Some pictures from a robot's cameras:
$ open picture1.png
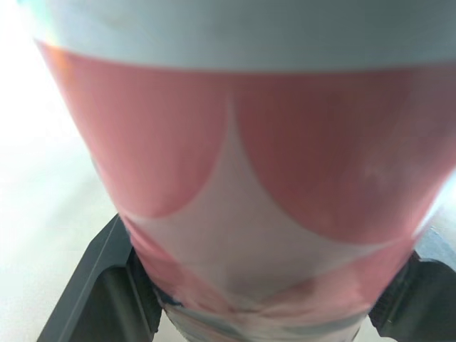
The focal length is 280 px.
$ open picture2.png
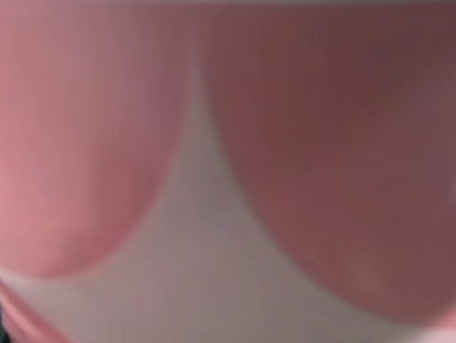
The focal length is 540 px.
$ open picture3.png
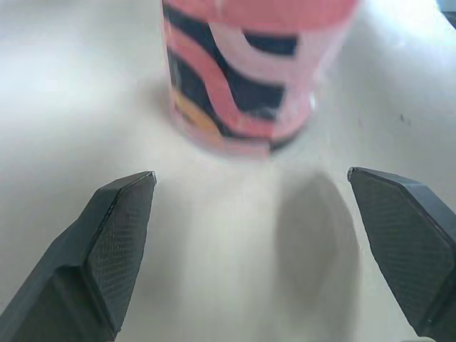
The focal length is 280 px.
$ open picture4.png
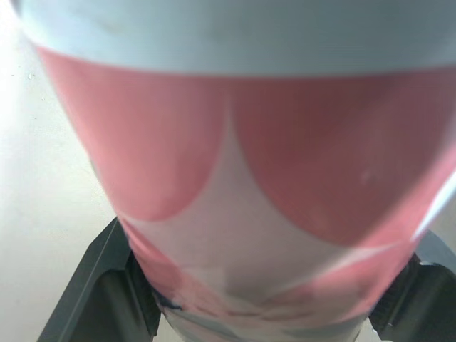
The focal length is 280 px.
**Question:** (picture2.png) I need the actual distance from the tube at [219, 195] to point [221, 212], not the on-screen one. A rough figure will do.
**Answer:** 2 mm.

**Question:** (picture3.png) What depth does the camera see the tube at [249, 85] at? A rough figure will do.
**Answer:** 85 mm.

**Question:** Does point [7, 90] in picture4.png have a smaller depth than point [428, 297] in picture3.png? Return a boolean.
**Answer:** False

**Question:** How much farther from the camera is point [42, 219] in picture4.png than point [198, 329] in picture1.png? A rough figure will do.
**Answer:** 58 mm.

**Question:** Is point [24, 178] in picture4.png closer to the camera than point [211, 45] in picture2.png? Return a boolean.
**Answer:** False

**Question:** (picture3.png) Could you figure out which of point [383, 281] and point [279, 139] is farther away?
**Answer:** Point [279, 139].

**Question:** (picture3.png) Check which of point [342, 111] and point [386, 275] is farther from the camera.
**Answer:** Point [342, 111].

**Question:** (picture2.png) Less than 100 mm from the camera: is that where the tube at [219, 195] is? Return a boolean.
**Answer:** True

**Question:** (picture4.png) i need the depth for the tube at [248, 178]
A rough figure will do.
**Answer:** 46 mm.

